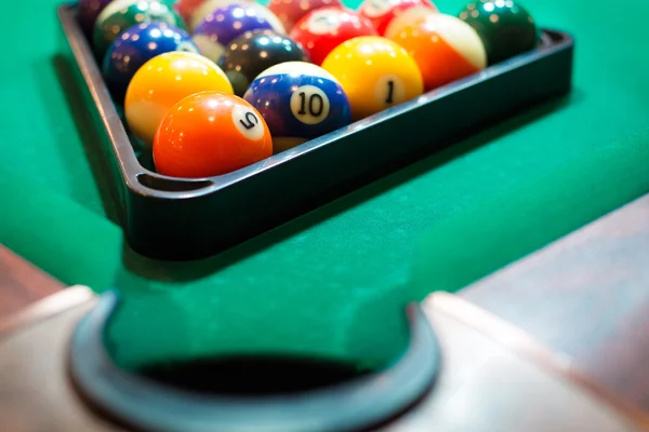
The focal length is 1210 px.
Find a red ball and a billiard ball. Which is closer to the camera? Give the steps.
Red ball: at (329, 30), depth ≈ 74.3 cm
Billiard ball: at (210, 136), depth ≈ 60.8 cm
Compare the depths: 60.8 < 74.3
Closer: billiard ball
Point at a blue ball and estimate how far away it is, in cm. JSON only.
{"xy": [299, 103], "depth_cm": 64.7}
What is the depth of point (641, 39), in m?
0.838
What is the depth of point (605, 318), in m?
0.540
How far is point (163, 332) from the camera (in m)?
0.538
